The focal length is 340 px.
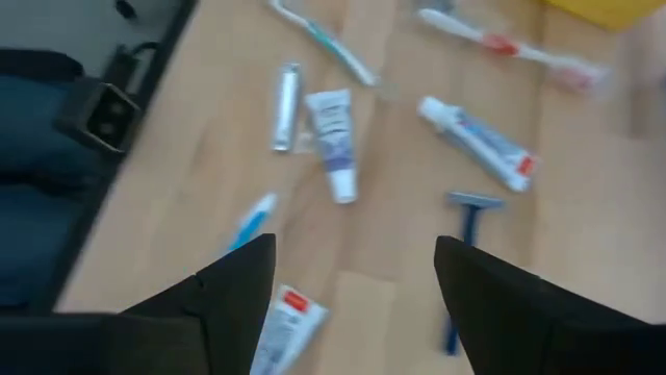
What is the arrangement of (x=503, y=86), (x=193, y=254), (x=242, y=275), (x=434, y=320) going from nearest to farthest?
(x=242, y=275) → (x=434, y=320) → (x=193, y=254) → (x=503, y=86)

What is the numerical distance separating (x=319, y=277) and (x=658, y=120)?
30.4 centimetres

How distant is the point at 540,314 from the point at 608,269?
0.812 feet

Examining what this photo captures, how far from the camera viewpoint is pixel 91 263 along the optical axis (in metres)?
0.26

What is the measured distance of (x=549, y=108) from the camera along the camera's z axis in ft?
0.93

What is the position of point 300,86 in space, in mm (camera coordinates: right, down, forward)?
(-26, -89, 294)

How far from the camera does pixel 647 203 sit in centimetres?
25.6

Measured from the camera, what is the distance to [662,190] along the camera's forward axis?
10.16 inches

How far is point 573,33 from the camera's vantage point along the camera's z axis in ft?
1.00

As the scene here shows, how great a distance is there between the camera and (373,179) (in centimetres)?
27.1

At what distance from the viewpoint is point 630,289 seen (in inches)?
9.37

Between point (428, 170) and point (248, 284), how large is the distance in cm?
21.7

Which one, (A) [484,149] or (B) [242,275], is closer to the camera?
(B) [242,275]

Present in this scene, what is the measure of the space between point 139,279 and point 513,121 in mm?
324

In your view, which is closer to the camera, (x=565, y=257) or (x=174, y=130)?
(x=565, y=257)

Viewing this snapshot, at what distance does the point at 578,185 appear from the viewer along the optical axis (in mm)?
262

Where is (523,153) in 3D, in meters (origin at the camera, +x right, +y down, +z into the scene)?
(0.154, -0.029, 0.268)

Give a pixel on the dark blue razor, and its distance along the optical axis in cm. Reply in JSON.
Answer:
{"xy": [470, 221], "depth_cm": 25.2}
